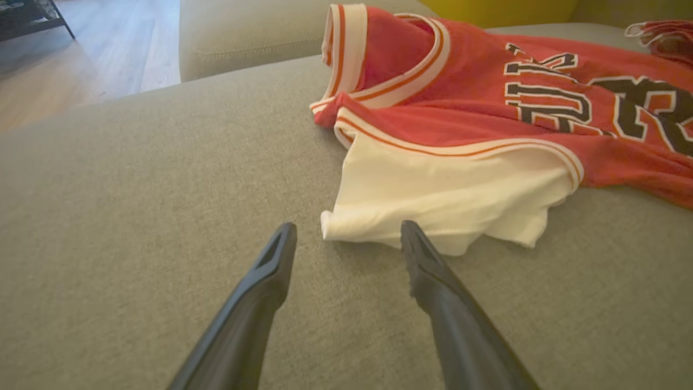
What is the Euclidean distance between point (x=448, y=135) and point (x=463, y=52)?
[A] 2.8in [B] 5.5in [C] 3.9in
A
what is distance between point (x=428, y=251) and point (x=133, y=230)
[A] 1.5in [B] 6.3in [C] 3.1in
B
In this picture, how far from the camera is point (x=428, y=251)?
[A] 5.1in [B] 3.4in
B
